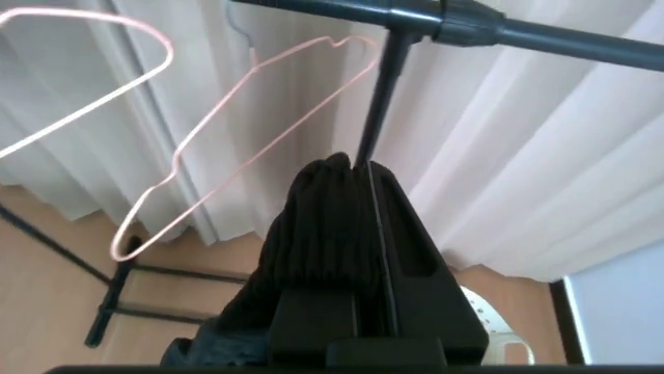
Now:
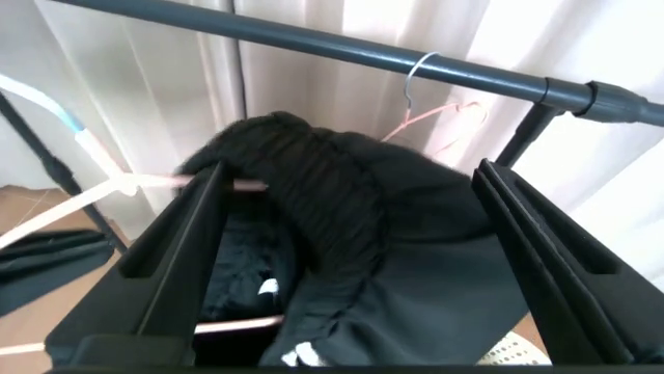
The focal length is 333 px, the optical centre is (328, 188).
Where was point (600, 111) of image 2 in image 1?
[454, 32]
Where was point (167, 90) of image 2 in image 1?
[40, 51]
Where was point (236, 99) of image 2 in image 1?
[123, 57]
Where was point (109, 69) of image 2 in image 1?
out of view
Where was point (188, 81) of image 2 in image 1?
[59, 38]
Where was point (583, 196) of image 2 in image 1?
[512, 143]
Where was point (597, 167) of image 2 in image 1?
[520, 111]
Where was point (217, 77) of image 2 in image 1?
[91, 31]
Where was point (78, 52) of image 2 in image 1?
out of view
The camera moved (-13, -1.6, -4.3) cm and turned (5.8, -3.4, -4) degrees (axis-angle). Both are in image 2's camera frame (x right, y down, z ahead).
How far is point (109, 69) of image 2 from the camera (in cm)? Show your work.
In image 1: out of view, so can't triangulate
Estimated depth: about 64.3 cm
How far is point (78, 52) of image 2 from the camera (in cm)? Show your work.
In image 1: out of view, so can't triangulate
Estimated depth: about 60.5 cm
